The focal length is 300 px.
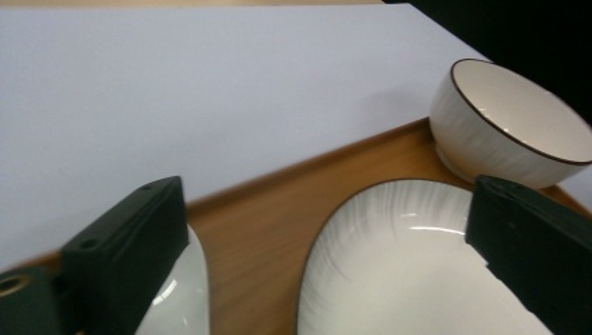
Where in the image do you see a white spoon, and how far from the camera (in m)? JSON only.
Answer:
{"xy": [178, 293], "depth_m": 0.125}

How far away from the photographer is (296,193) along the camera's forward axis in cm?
18.8

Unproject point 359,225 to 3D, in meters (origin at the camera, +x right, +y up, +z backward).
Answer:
(0.035, -0.032, -0.164)

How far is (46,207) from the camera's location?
14.8cm

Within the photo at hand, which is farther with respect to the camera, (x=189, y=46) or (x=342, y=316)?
(x=189, y=46)

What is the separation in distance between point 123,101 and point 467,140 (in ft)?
0.762

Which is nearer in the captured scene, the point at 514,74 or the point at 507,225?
the point at 507,225

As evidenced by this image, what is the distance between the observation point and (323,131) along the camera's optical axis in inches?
9.47

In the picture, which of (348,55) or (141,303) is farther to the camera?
(348,55)

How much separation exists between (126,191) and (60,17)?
0.174 metres

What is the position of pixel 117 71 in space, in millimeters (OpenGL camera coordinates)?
(-128, 69, -217)

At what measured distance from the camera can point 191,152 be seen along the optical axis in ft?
0.631

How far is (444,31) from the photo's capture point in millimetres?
480

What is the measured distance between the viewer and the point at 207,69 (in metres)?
0.248

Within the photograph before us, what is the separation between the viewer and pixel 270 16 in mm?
340

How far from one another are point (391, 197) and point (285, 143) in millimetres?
86

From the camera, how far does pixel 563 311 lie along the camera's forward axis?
0.204 feet

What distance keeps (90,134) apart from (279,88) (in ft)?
0.474
